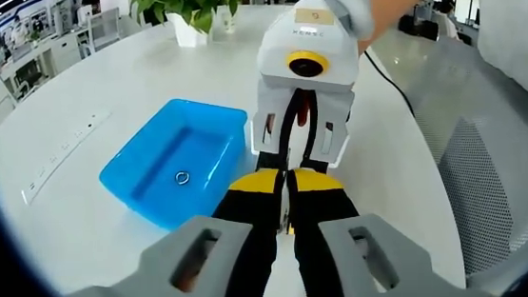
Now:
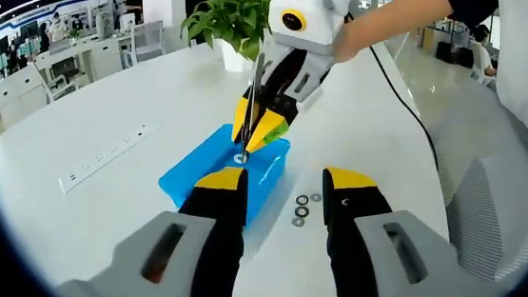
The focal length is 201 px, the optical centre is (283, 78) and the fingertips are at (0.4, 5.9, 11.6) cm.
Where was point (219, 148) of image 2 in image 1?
[168, 127]
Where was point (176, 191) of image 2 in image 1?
[122, 186]
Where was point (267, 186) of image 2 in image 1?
[226, 167]
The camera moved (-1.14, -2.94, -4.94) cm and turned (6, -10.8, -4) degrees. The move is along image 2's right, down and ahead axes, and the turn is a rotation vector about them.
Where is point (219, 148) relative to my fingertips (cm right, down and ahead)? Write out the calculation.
Same point in image 1: (168, 127)
Lens distortion: too large to triangulate
Depth ≈ 31.2 cm
Right of the camera ≈ -10.8 cm
Down from the camera ≈ 11.6 cm
From the fingertips = (right, down, depth) - fingertips = (-10.8, 11.6, 31.2) - (0.4, 5.9, 11.6) = (-11.2, 5.7, 19.6) cm
Is that point where the fingertips would close? no
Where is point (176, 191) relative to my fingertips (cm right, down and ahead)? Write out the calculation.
Same point in image 1: (122, 186)
Lens distortion: too large to triangulate
Depth ≈ 21.8 cm
Right of the camera ≈ -14.9 cm
Down from the camera ≈ 15.7 cm
From the fingertips = (right, down, depth) - fingertips = (-14.9, 15.7, 21.8) - (0.4, 5.9, 11.6) = (-15.3, 9.8, 10.2) cm
Is that point where the fingertips would close? no
